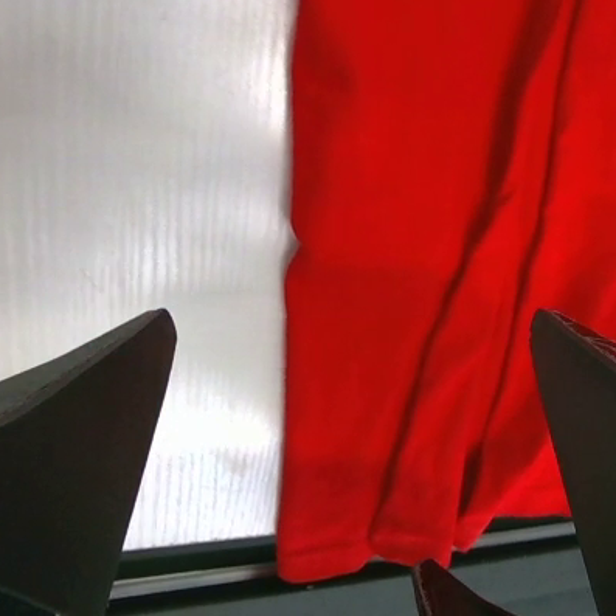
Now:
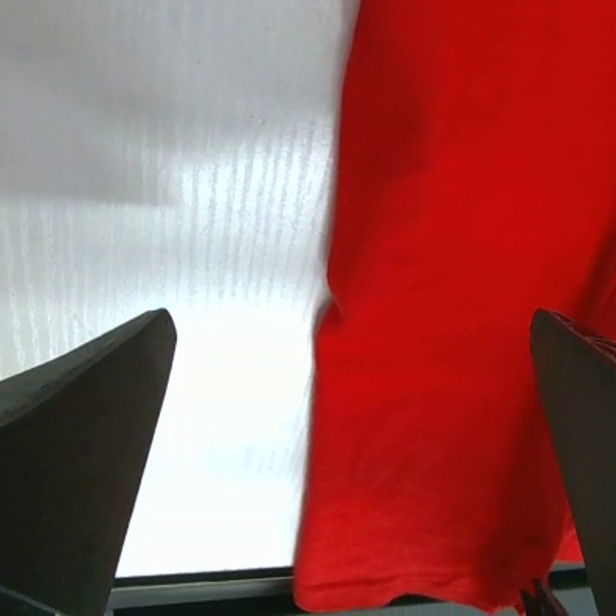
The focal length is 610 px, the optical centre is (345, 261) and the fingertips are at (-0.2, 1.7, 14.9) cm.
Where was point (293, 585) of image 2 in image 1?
[277, 553]
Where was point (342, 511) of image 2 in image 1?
[316, 463]
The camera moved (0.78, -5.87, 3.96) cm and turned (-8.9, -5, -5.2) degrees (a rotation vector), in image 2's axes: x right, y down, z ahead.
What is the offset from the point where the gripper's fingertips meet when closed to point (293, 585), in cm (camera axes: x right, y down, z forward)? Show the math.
Match in image 1: (277, 553)
Lens distortion: small
Corrected for the turn = (277, 553) rotated by (8.9, 5, 5.2) degrees = (313, 438)
Disparity in y = 438 - 585 = -147 px
Pixels from centre = 438 - 261 = 177 px
Depth = (focal length * move down - pixels from centre * move ahead) / disparity = (610 * (-5.87) - 177 * 3.96) / (-147) = (-3580.7 - 700.92) / (-147) = -4281.62 / (-147) = 29.1 cm
Right of the camera = (x - centre x) * depth / focal length = (293 - 345) * 29.1 / 610 = -2.5 cm
Down from the camera = (y - centre y) * depth / focal length = (585 - 261) * 29.1 / 610 = 15.5 cm
Offset = (right, down, depth) - fingertips = (-2.5, 15.5, 29.1) - (-0.2, 1.7, 14.9) = (-2.3, 13.8, 14.2) cm
Between the fingers? no
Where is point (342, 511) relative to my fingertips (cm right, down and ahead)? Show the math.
Match in image 1: (316, 463)
Lens distortion: small
Corrected for the turn = (316, 463) rotated by (8.9, 5, 5.2) degrees = (356, 361)
Disparity in y = 361 - 511 = -150 px
Pixels from centre = 361 - 261 = 100 px
Depth = (focal length * move down - pixels from centre * move ahead) / disparity = (610 * (-5.87) - 100 * 3.96) / (-150) = (-3580.7 - 396) / (-150) = -3976.7 / (-150) = 26.5 cm
Right of the camera = (x - centre x) * depth / focal length = (342 - 345) * 26.5 / 610 = -0.1 cm
Down from the camera = (y - centre y) * depth / focal length = (511 - 261) * 26.5 / 610 = 10.9 cm
Offset = (right, down, depth) - fingertips = (-0.1, 10.9, 26.5) - (-0.2, 1.7, 14.9) = (0.1, 9.2, 11.6) cm
Between the fingers? no
